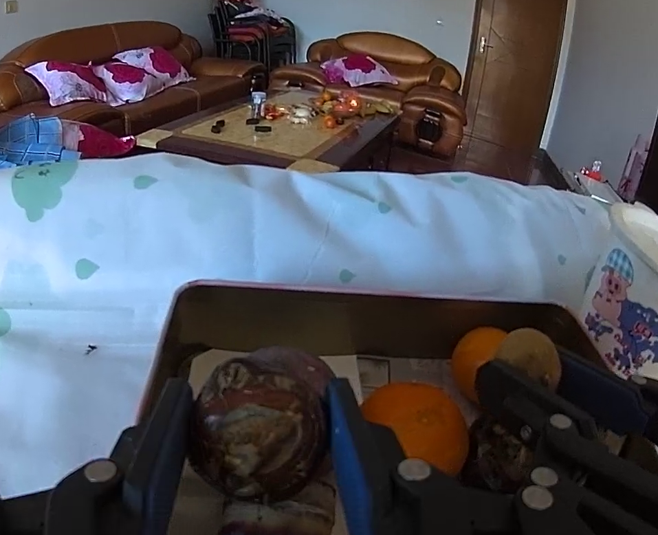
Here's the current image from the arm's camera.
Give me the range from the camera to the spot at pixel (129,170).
22.2 cm

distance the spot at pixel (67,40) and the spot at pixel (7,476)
289.3 cm

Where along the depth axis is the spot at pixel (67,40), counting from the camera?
202.9 cm

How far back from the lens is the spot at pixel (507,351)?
14.6 cm

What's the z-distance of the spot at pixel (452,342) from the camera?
21.3 cm

